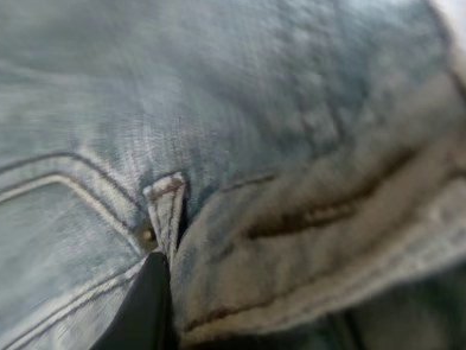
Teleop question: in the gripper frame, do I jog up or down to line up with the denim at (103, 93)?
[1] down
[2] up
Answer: 2
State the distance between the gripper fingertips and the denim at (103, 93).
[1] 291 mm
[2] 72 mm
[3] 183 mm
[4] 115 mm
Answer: 2
